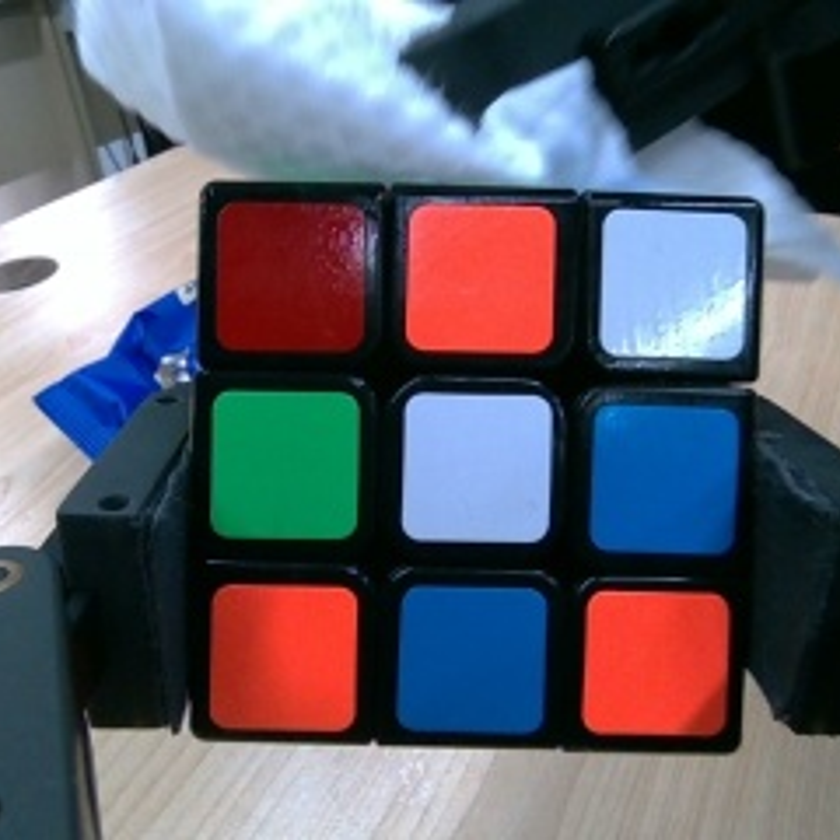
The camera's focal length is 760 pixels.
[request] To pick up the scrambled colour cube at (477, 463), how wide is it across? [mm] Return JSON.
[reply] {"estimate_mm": 59}
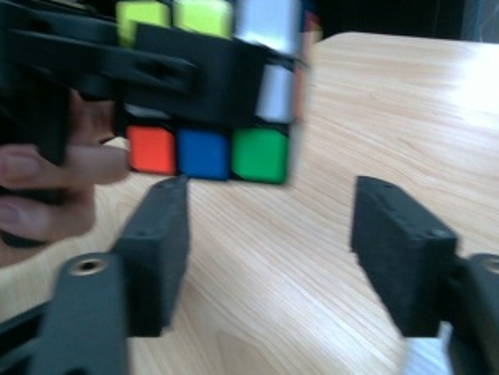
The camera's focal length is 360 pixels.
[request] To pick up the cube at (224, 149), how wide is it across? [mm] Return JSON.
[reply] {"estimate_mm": 13}
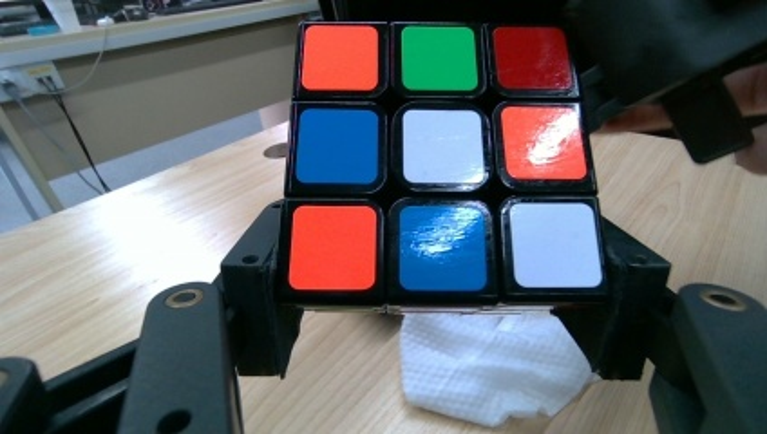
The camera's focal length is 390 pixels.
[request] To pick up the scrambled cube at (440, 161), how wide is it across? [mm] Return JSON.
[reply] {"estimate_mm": 64}
